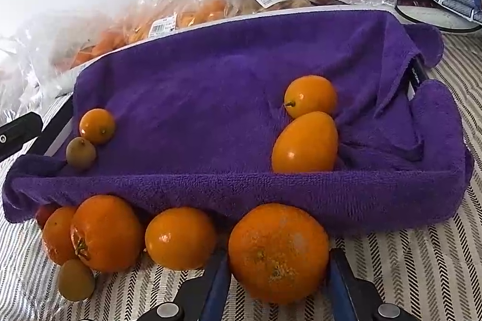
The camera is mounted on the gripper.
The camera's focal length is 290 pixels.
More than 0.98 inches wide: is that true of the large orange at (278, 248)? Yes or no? Yes.
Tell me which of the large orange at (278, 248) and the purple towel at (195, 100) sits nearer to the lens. Closer: the large orange
